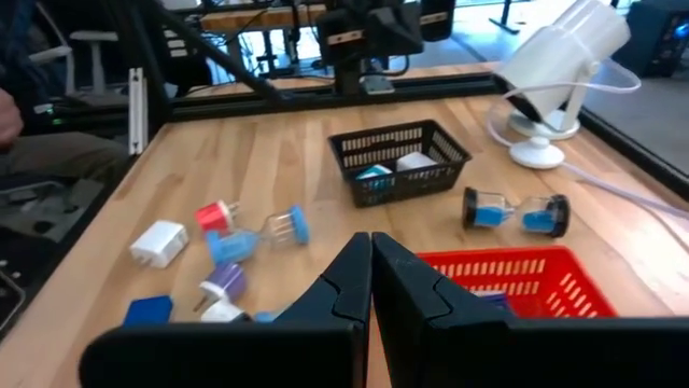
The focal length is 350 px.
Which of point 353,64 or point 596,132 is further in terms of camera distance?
point 353,64

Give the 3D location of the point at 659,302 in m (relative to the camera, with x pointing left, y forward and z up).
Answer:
(-0.280, 0.307, -0.098)

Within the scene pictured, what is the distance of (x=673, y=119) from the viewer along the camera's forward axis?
2.166 metres

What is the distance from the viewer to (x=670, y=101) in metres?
2.351

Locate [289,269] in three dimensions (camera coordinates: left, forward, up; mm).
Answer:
(56, 363, -81)

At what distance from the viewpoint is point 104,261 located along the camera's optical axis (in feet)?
1.273

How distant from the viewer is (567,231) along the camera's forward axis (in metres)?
0.382

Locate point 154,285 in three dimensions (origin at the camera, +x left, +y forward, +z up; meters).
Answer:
(0.193, 0.357, -0.096)

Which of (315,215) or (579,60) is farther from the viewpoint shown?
(579,60)

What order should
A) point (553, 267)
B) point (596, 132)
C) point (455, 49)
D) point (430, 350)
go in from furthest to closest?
point (455, 49), point (596, 132), point (553, 267), point (430, 350)

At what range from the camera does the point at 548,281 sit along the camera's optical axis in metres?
0.298

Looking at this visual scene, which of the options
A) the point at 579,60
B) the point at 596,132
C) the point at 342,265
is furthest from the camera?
the point at 596,132

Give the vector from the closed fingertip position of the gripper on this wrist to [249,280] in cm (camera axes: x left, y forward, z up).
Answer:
(10.6, 24.6, -7.2)

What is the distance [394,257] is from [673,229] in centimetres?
45.0

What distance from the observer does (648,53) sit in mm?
2621

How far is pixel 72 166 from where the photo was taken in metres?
0.623

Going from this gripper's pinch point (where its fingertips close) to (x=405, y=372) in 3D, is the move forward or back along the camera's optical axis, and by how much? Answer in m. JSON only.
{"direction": "back", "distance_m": 0.036}

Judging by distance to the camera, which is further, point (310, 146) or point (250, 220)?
point (310, 146)

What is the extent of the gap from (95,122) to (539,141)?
0.776m

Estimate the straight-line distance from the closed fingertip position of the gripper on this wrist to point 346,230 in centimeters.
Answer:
29.8

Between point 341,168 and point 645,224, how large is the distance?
34.3 cm

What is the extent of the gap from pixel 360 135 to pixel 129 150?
1.319 feet

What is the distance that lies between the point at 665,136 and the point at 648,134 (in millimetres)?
80

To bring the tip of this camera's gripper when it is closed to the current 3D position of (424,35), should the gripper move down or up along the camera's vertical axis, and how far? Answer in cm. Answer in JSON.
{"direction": "up", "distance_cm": 23.4}

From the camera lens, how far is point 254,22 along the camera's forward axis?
1.516 metres

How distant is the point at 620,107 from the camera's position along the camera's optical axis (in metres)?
2.327

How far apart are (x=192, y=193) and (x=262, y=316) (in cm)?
24.8
